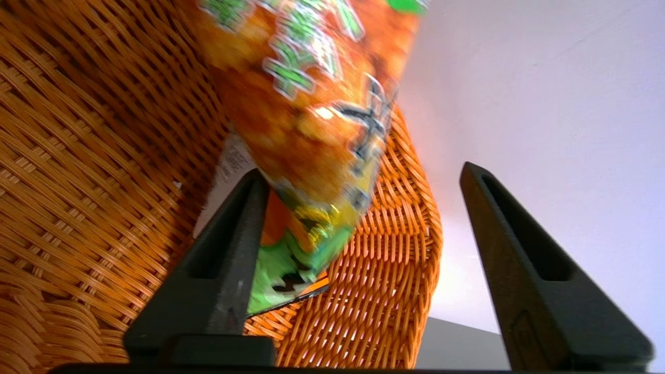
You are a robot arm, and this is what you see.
Depth comparison between point x=33, y=303 and point x=548, y=174: which is farther?
Point x=548, y=174
I'd like the distance from the camera to point x=640, y=115.
About 177 millimetres
What depth does the camera see point x=421, y=110 at?
About 215 millimetres
